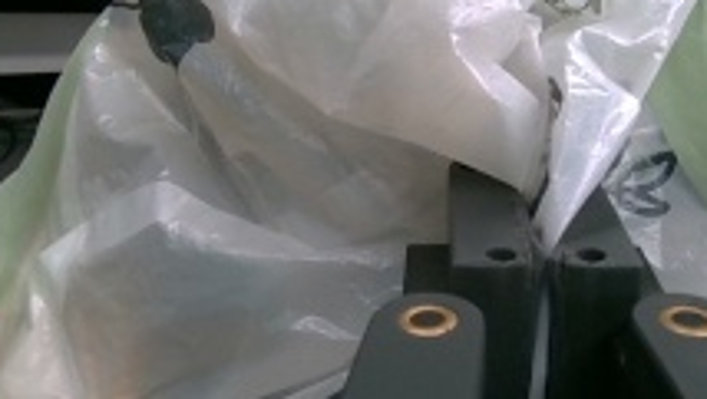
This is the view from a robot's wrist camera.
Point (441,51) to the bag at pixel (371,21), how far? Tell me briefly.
approx 0.013 m
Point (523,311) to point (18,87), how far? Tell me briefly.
approx 2.215 m
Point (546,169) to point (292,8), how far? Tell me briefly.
approx 0.046 m
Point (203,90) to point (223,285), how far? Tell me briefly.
approx 0.032 m
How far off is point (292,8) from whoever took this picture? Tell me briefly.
Maybe 0.111 m.
